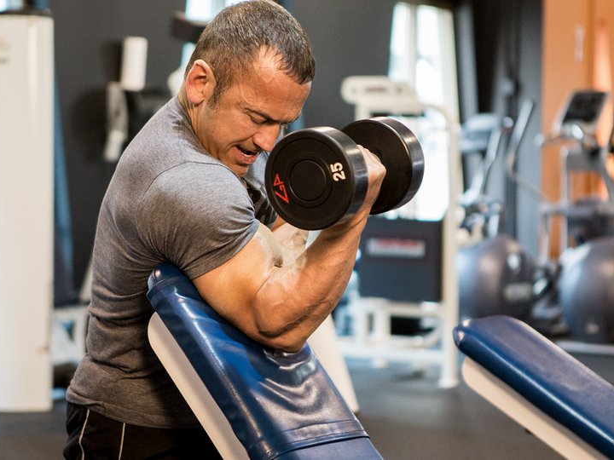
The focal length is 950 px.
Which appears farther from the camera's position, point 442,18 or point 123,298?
point 442,18

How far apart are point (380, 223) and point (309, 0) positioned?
1948 mm

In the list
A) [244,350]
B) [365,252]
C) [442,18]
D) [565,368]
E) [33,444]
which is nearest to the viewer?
[244,350]

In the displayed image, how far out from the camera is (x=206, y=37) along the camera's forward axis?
1399 millimetres

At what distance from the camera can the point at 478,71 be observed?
7.83 metres

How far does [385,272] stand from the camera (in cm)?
492

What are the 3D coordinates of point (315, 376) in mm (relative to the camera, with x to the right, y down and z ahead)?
(13, 219, 1410)

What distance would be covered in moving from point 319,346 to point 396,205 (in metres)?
1.97

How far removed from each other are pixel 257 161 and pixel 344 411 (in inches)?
18.1

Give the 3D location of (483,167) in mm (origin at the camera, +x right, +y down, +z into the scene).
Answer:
(1224, -435, 6594)

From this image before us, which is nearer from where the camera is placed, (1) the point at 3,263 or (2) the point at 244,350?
(2) the point at 244,350

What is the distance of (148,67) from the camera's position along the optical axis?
5.40 meters

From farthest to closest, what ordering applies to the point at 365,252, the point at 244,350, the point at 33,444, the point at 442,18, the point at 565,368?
1. the point at 442,18
2. the point at 365,252
3. the point at 33,444
4. the point at 565,368
5. the point at 244,350

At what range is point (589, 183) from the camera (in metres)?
9.24

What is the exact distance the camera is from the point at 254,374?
1.33 metres

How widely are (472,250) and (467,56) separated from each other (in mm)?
2454

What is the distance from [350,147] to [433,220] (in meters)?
3.58

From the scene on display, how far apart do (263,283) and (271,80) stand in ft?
0.98

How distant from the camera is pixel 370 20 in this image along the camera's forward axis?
6659mm

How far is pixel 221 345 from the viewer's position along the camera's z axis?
1316 mm

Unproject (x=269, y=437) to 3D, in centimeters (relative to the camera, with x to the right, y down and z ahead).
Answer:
(-5, 28, 130)

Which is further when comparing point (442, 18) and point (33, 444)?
point (442, 18)

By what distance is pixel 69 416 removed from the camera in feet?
4.96
